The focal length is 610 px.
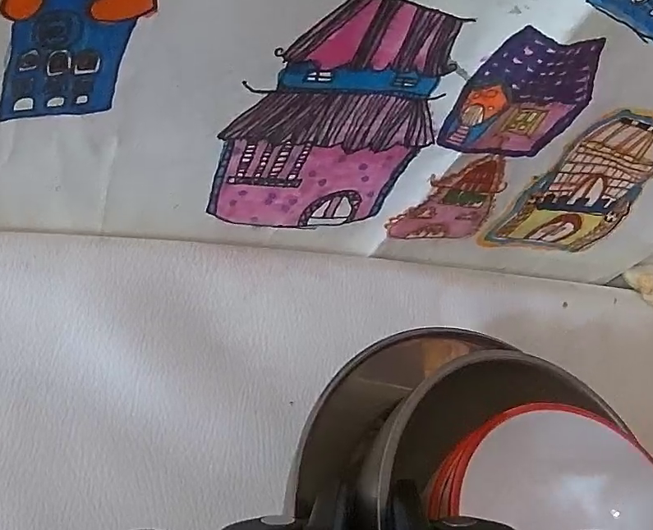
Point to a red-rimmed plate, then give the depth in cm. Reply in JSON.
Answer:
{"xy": [578, 488], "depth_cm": 15.9}

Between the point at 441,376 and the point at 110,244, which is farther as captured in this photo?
the point at 110,244

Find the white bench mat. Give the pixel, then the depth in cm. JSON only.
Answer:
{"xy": [37, 375], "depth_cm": 18.2}

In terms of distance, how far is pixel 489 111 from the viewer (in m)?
0.225

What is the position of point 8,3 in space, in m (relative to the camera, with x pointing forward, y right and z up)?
(0.142, -0.087, 0.074)

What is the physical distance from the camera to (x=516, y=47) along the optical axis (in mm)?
201

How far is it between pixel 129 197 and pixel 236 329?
0.207 feet

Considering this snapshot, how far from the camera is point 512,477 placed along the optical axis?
153 millimetres

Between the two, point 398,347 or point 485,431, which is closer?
point 485,431

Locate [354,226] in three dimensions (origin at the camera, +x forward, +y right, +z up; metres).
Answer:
(0.266, 0.012, 0.017)

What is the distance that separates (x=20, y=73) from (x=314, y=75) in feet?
0.305

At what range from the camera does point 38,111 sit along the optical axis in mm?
175

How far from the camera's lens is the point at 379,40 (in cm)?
19.0

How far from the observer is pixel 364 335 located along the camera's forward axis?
25.0cm

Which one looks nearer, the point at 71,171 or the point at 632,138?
the point at 71,171

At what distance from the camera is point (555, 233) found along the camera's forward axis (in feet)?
1.003

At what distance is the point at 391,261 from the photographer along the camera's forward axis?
281 millimetres

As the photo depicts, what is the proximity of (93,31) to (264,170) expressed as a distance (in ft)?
0.285

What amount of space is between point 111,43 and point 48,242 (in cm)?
8.1

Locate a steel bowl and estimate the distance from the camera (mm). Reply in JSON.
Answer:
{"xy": [497, 383], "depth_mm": 165}

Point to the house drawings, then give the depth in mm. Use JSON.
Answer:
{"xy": [331, 111], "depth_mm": 211}
